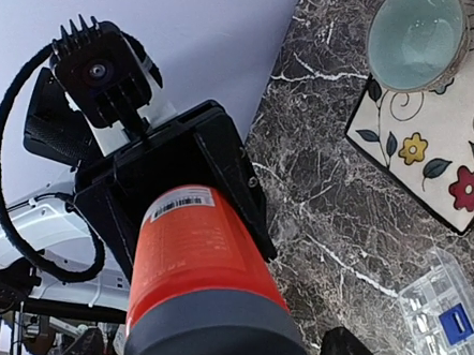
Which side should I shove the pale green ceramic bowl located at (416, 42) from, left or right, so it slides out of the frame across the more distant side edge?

Right

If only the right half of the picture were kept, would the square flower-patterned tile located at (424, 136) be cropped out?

No

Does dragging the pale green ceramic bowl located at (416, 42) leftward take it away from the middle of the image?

No

